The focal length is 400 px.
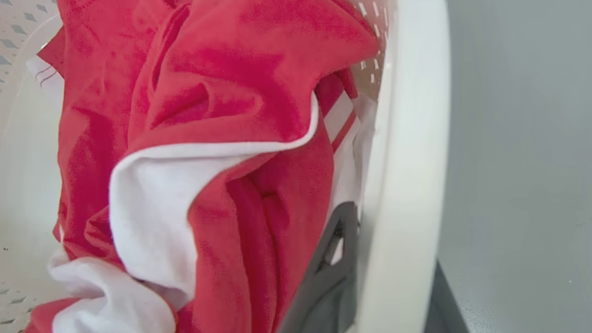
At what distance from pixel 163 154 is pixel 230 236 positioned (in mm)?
32

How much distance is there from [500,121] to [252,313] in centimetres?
14.6

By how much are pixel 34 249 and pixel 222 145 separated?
18.5 cm

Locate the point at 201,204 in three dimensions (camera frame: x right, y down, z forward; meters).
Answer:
(-0.026, 0.011, 0.119)

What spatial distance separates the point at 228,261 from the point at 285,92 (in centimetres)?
5.4

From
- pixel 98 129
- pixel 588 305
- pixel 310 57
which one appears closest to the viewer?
pixel 310 57

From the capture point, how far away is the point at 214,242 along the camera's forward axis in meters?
0.124

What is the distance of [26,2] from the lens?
0.756ft

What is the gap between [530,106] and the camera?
0.601ft

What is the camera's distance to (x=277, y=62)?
0.117 m

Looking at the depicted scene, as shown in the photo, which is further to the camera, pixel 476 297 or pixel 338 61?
pixel 476 297

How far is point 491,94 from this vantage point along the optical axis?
0.190 m

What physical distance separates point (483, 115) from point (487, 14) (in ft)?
0.176

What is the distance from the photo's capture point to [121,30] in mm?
211

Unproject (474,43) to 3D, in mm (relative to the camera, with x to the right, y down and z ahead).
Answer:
(93, -64, 193)

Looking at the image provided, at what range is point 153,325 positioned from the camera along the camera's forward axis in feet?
0.455

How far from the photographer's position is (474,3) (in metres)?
0.192

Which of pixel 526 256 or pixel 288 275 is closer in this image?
pixel 288 275

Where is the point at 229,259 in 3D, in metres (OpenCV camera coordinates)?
(-0.019, 0.028, 0.127)

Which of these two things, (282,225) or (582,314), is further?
(582,314)

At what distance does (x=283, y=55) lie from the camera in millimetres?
116

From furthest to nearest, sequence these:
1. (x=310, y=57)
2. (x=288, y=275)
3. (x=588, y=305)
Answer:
(x=588, y=305) → (x=288, y=275) → (x=310, y=57)

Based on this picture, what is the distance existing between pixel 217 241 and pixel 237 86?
0.046m
